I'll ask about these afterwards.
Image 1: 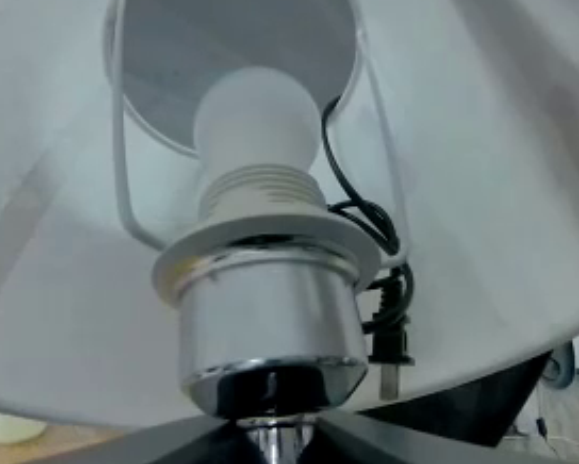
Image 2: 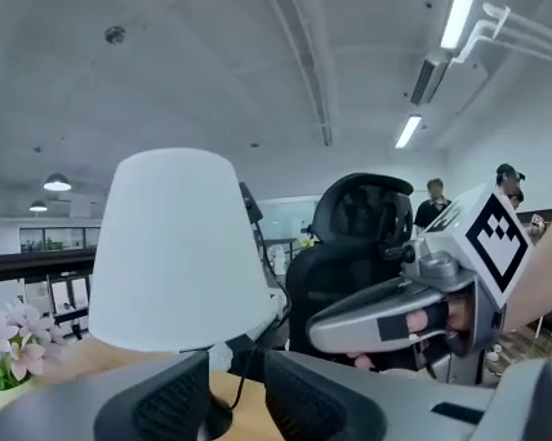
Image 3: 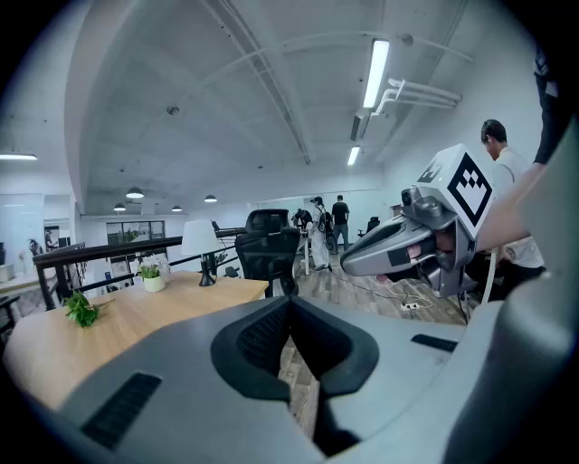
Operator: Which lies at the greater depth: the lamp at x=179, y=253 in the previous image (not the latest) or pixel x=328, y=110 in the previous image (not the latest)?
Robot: pixel x=328, y=110 in the previous image (not the latest)
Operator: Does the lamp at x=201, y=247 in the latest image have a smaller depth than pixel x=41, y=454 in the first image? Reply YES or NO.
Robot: NO
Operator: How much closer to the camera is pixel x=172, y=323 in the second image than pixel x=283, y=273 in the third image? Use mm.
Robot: 1003
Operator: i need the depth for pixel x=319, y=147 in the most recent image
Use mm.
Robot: 4124
